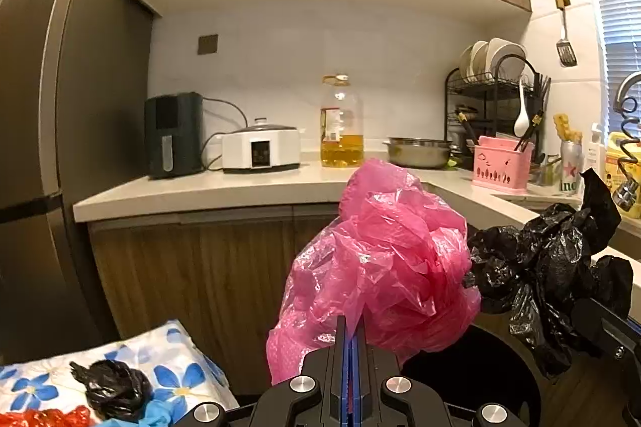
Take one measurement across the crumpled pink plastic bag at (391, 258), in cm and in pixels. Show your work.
Actual size ≈ 8.1 cm
Edge pixels: (286, 279), (466, 244)
Size in pixels = √((466 − 286)² + (279 − 244)²) = 183 px
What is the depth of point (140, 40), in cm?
77.5
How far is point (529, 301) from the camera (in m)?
0.13
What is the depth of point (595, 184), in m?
0.12
